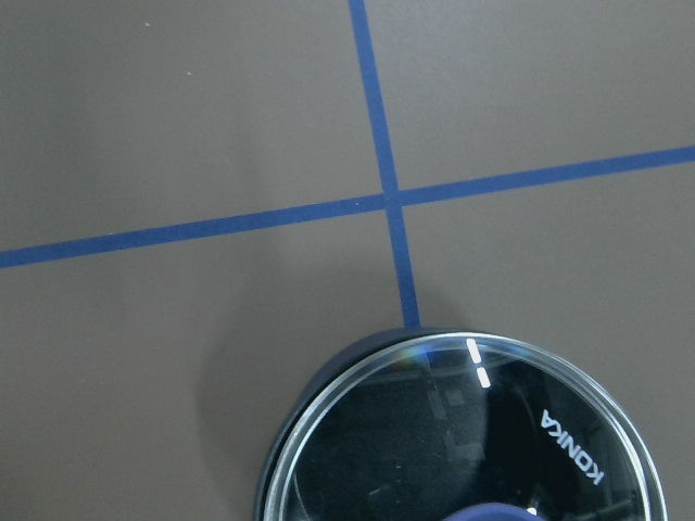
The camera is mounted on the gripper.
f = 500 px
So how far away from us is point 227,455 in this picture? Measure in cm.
30.4
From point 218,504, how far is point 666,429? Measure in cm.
28.2
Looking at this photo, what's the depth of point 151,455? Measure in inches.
11.9
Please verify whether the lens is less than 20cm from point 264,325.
No.
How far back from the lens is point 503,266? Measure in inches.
12.5
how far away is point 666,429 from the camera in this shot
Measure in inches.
12.5
